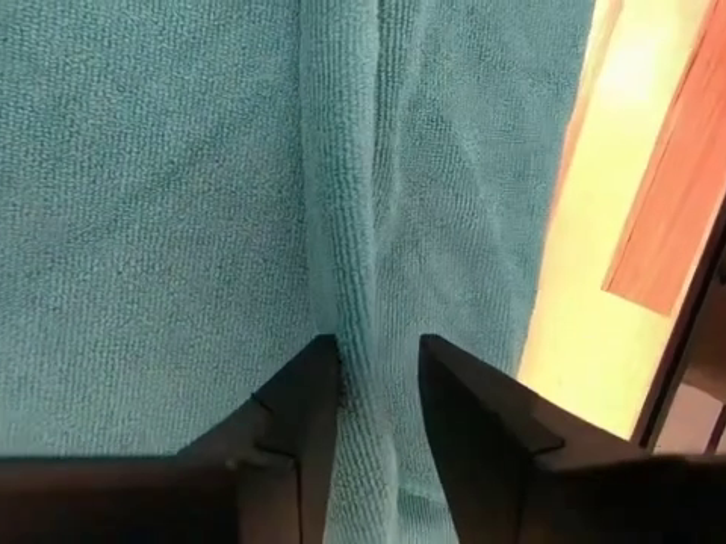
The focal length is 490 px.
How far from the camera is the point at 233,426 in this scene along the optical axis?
64 millimetres

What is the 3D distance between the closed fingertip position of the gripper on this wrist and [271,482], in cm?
6.7

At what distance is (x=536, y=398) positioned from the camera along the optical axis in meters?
0.076

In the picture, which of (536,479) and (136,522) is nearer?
(136,522)

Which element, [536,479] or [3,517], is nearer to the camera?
[3,517]

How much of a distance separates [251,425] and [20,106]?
8.7cm

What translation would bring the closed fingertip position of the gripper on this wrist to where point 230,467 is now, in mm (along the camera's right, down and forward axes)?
(-14, -6, -76)

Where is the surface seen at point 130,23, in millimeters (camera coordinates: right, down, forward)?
(-51, -55, 105)

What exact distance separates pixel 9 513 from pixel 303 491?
33mm

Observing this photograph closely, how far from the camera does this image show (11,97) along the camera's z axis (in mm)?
98

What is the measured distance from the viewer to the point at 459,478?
8.3 cm

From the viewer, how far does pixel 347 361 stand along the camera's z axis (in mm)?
119

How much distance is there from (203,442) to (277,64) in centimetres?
9.2

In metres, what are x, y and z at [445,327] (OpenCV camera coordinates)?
(0.023, 0.015, 0.137)

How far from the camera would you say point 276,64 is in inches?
4.63

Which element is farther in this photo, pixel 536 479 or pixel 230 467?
pixel 536 479

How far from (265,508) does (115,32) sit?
10.7 cm

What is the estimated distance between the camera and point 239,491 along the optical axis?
3.5 centimetres

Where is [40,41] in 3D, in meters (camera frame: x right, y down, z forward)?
(-0.068, -0.048, 0.099)

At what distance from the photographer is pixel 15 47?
0.319 feet

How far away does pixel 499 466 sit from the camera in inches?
2.66

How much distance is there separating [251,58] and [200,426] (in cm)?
9.2
